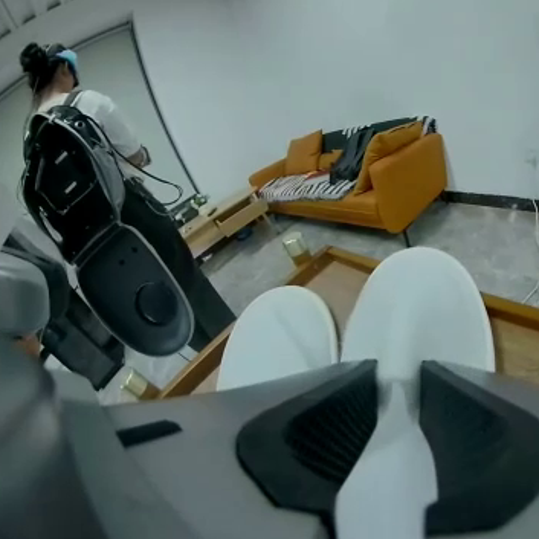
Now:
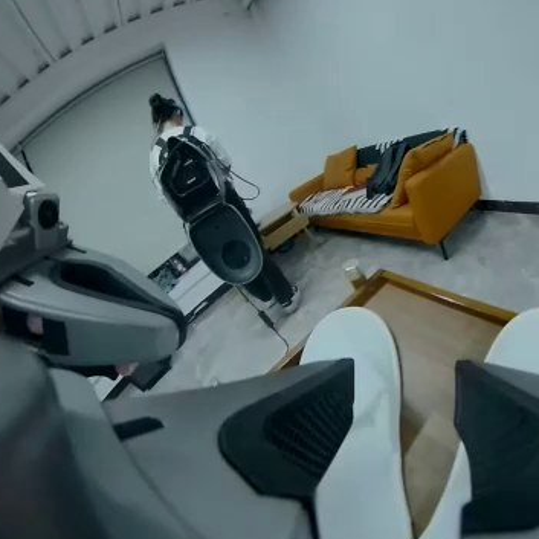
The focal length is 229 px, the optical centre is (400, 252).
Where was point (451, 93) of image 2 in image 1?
[422, 81]
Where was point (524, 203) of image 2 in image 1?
[489, 196]
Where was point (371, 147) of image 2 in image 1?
[338, 132]
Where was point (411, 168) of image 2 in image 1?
[376, 153]
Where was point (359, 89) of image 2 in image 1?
[328, 71]
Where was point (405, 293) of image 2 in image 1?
[354, 272]
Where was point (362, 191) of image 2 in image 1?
[325, 177]
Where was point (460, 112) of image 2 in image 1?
[429, 100]
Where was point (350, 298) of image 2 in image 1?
[289, 276]
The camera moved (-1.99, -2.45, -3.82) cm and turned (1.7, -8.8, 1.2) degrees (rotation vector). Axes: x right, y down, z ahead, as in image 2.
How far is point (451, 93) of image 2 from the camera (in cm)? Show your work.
In image 1: (422, 81)
Lens distortion: too large to triangulate
Depth ~ 130.3 cm
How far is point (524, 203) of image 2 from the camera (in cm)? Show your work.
In image 1: (489, 196)
Lens distortion: too large to triangulate
Depth ~ 146.6 cm
